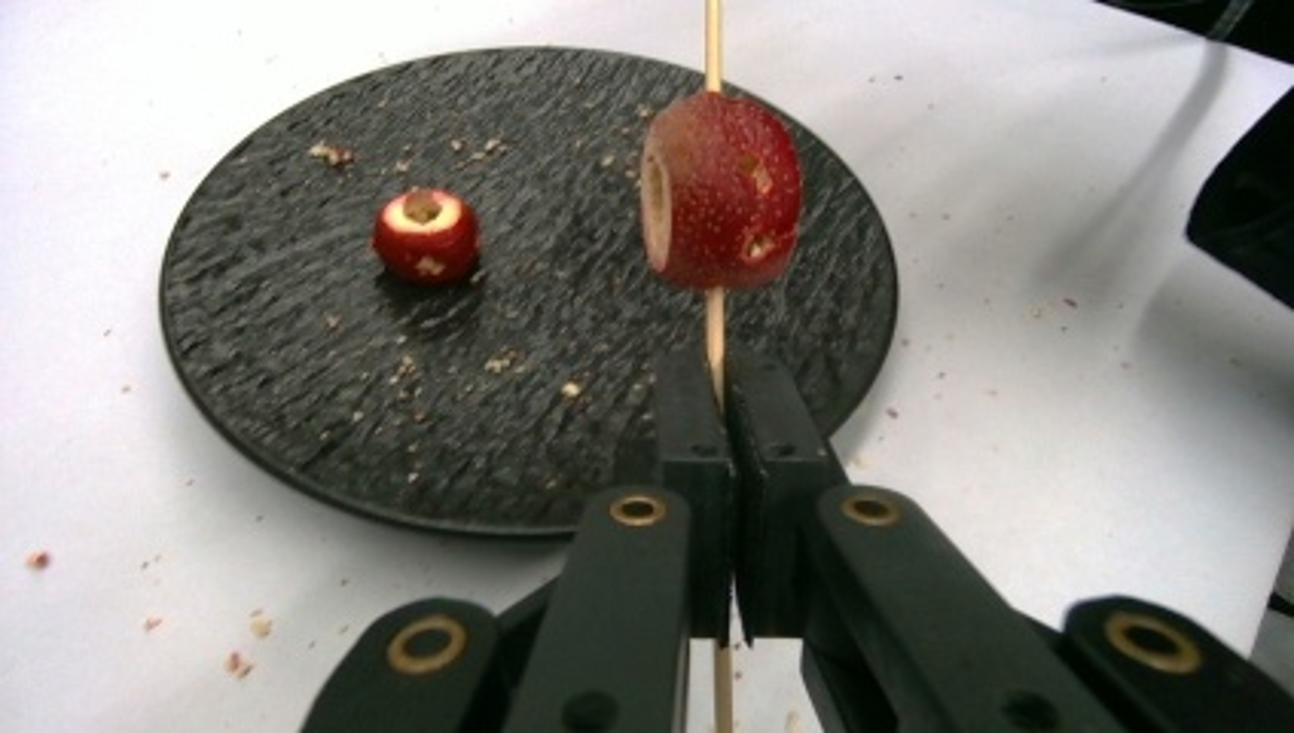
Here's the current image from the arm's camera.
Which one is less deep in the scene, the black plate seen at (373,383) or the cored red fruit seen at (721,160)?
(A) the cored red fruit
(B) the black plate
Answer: A
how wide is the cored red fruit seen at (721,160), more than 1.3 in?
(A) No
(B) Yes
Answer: A
